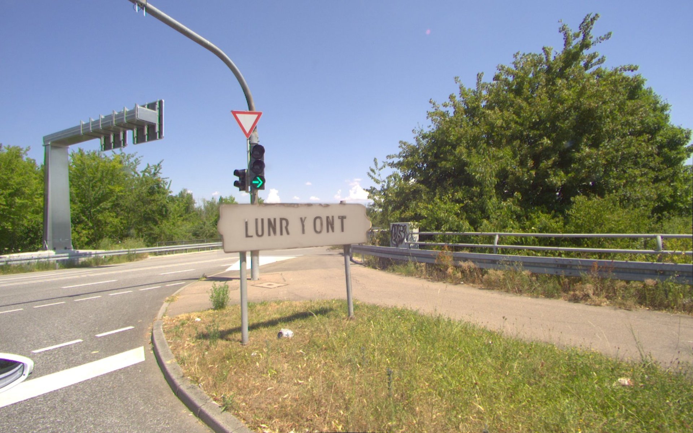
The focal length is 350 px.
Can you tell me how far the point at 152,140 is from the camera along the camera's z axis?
63.5 feet

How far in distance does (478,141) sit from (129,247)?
2536cm

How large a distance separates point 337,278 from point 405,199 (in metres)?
3.82

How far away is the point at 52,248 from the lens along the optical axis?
22.4 m

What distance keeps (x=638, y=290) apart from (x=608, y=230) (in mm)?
1554

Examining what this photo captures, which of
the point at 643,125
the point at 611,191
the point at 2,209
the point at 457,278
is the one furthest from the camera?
the point at 2,209

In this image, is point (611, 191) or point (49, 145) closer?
point (611, 191)

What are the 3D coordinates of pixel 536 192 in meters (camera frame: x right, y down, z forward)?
(4.92, -0.76, 9.20)

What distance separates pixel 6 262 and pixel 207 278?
1669 cm

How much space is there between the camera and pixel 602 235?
7671 millimetres

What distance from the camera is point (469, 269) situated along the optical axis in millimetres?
7713

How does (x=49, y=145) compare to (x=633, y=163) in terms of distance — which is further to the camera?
(x=49, y=145)

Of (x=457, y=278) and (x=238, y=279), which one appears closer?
(x=457, y=278)

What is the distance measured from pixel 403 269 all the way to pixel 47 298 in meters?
8.40

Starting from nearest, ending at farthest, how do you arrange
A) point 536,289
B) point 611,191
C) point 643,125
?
point 536,289, point 611,191, point 643,125

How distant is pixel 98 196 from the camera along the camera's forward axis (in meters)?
29.2

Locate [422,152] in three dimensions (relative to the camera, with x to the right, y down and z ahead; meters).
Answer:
(2.52, -2.28, 11.82)

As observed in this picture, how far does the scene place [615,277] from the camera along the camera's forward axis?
5878 mm

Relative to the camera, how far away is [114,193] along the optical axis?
3198cm

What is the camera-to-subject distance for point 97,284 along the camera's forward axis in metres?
10.2

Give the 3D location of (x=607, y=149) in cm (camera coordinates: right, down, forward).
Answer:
(609, -165, 828)

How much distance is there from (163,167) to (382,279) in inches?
1234

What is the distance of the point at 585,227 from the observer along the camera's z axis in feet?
24.3
